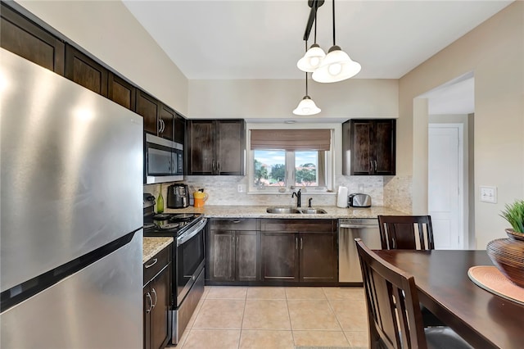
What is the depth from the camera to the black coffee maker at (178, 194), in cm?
301.4
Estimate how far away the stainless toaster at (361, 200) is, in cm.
318.0
